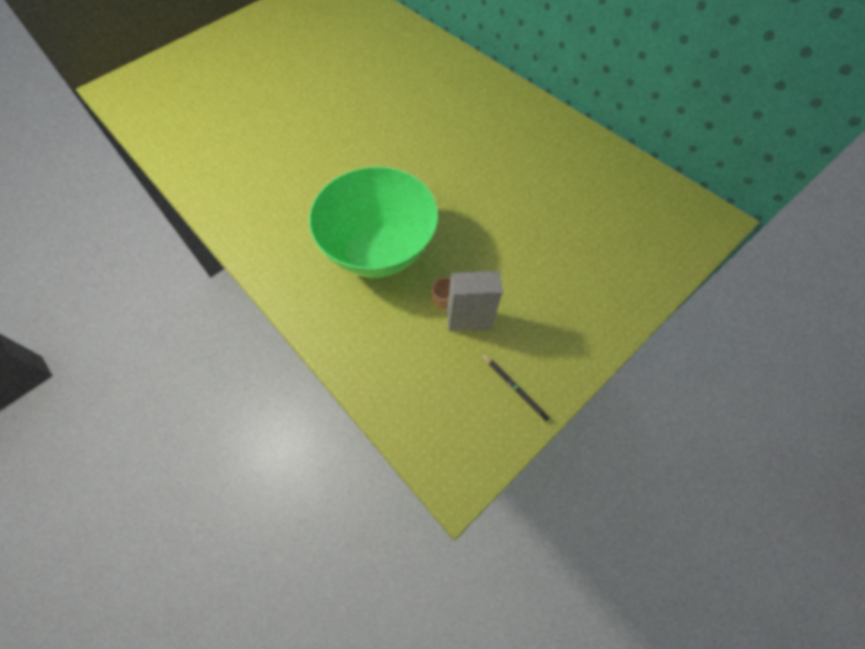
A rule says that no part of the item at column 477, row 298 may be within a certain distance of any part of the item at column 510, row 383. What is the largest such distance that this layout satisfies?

1.7 inches.

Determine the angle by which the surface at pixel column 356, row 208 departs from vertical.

30 degrees.

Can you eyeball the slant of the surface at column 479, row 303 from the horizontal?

90 degrees.

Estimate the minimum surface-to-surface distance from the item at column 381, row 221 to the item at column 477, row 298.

2.6 inches.

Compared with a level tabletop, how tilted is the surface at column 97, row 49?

90 degrees.

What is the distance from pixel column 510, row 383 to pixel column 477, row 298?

5.5 inches.

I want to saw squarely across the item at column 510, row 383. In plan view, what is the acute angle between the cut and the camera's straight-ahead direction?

49 degrees.

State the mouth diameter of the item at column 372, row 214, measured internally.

7.7 inches.

